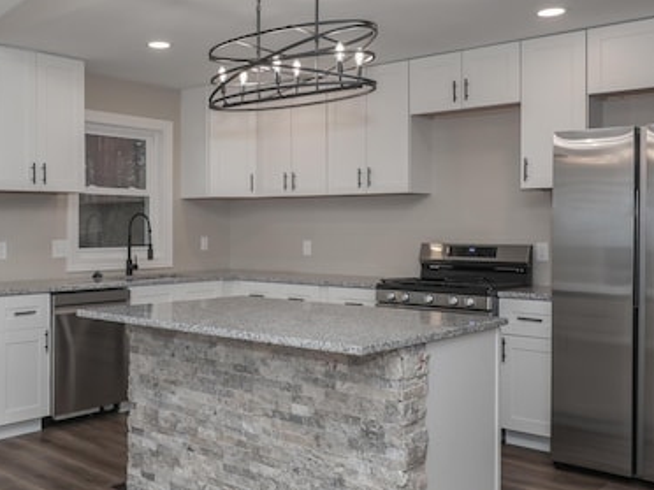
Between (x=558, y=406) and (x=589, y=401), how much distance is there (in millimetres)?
170

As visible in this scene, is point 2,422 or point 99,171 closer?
point 2,422

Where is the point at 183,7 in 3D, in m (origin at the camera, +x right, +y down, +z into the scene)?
(-0.73, -1.22, 3.87)

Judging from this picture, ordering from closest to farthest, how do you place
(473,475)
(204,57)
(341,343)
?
(341,343) < (473,475) < (204,57)

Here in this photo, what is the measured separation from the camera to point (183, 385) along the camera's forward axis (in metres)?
3.34

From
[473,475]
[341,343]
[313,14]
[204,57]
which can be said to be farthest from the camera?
[204,57]

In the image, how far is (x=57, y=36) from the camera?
442 cm

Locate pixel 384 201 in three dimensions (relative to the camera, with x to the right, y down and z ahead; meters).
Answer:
(0.41, -0.32, 5.72)

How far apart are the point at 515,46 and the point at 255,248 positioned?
2788 millimetres

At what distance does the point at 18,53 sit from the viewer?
4695mm

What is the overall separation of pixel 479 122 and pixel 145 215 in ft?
8.47

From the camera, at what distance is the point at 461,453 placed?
307cm

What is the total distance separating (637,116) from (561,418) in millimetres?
1766

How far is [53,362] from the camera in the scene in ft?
15.2

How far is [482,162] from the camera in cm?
524

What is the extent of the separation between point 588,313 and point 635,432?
59cm

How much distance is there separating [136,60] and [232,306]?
2337 mm

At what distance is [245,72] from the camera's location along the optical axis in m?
3.19

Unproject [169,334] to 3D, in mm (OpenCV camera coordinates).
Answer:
(-686, 389, 3375)

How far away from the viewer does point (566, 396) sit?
4.20 meters

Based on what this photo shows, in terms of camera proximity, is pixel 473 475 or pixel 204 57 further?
pixel 204 57

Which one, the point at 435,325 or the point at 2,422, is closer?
the point at 435,325

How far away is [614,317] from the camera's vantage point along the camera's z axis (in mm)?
4026
